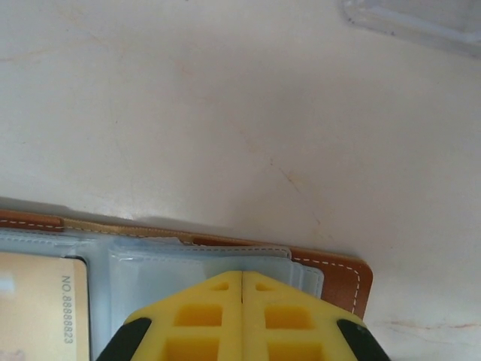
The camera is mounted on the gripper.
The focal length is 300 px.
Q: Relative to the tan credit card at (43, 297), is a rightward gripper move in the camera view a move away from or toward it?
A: away from
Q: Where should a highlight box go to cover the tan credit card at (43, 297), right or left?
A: left
